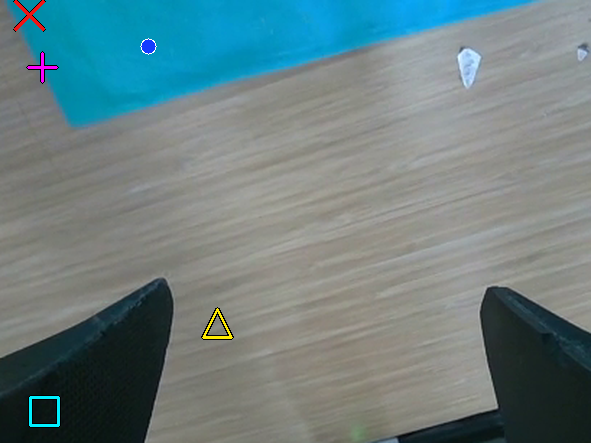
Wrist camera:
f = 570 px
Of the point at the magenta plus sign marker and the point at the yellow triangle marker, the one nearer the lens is the point at the magenta plus sign marker.
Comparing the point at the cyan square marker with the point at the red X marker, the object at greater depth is the point at the red X marker.
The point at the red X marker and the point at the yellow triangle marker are one hundred sixty-four millimetres apart.
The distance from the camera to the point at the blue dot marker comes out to two hundred seventeen millimetres.
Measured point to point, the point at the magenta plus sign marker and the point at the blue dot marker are forty-one millimetres apart.
